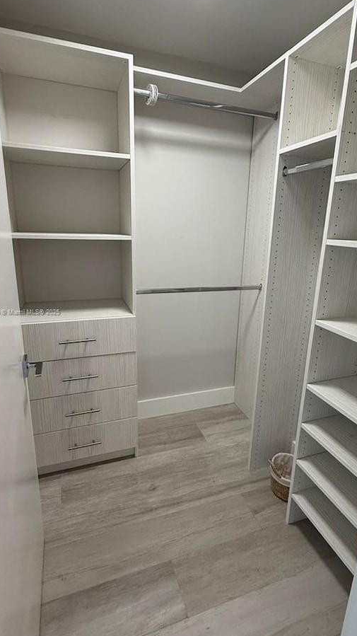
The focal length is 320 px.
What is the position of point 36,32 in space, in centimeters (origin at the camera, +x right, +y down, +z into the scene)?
(-76, -153, 173)

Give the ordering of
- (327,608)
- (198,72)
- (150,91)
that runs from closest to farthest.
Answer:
(327,608) → (150,91) → (198,72)

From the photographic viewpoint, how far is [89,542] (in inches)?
61.8

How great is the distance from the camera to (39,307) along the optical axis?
6.48 feet

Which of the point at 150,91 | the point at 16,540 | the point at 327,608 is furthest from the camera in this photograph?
the point at 150,91

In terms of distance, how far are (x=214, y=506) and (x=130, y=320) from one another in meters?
1.13

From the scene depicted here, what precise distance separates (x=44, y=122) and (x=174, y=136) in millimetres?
775

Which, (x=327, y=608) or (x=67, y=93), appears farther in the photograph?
(x=67, y=93)

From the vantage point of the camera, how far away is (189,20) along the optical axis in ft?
5.23

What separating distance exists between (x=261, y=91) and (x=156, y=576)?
2518 mm

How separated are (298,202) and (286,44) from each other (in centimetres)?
95

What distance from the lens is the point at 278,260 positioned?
170cm

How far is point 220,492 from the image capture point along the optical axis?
72.7 inches

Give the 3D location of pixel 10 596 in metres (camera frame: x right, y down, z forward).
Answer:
(-0.39, 0.65, 0.79)

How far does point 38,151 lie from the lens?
1607 millimetres

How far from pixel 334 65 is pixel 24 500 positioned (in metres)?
2.21

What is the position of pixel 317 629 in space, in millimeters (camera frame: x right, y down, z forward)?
(533, 1188, 1222)

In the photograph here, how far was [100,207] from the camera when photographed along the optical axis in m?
2.07

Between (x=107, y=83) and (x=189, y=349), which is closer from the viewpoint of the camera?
(x=107, y=83)

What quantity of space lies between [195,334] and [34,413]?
4.03ft

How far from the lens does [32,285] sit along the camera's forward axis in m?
2.05

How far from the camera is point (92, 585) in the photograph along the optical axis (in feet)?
4.55
